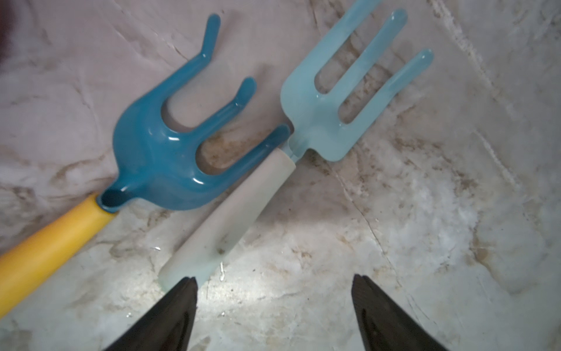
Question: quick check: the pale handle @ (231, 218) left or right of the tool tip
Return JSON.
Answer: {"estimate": "left"}

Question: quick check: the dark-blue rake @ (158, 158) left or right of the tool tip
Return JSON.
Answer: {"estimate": "left"}

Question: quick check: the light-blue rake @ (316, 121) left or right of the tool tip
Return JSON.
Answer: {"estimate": "right"}

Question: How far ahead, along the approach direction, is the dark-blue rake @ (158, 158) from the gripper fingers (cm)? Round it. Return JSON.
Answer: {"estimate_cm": 5}

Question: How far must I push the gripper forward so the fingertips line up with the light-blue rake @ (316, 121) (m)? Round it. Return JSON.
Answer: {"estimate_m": 0.07}

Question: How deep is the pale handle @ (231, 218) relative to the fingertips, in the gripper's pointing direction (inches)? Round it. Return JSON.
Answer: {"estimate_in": 1}

